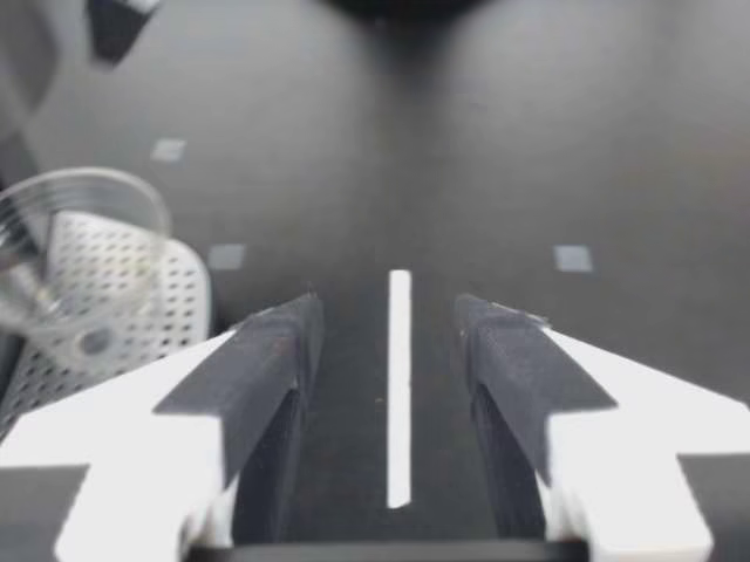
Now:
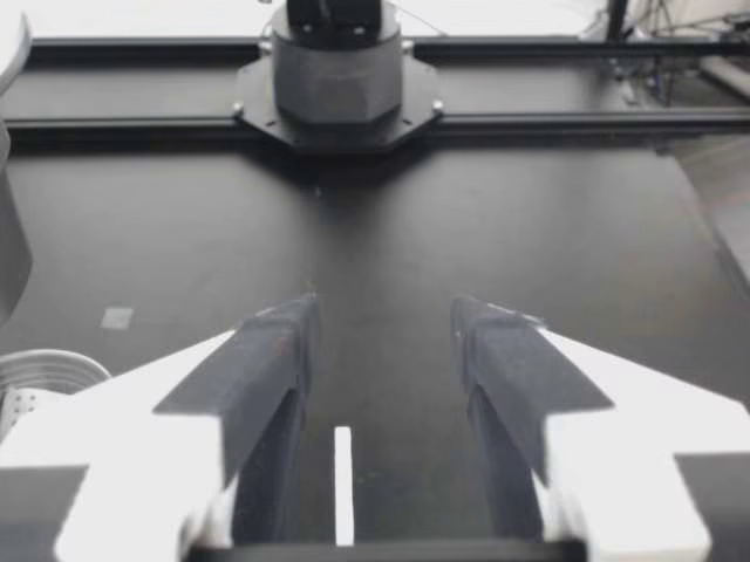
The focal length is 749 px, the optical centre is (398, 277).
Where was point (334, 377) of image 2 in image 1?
[393, 221]
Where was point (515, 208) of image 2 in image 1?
[600, 49]
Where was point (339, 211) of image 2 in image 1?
[405, 46]
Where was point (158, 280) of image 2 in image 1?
[212, 113]
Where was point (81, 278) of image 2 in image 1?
[133, 108]
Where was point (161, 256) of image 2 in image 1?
[215, 88]
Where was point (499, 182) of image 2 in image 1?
[585, 19]
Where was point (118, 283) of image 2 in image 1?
[171, 115]
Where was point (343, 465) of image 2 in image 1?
[400, 310]
